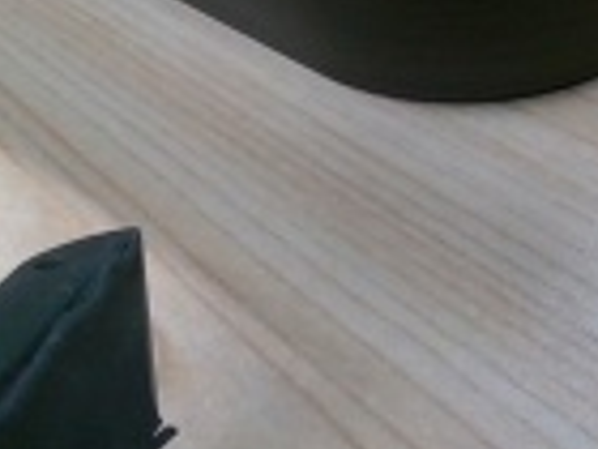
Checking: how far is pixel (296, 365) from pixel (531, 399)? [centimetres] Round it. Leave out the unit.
3
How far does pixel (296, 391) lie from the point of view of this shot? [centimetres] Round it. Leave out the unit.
11
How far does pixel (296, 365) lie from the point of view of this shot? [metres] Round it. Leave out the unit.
0.11
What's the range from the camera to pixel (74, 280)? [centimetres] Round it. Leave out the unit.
8
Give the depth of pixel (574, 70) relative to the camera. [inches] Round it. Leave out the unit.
5
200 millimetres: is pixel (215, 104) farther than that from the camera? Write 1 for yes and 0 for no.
0
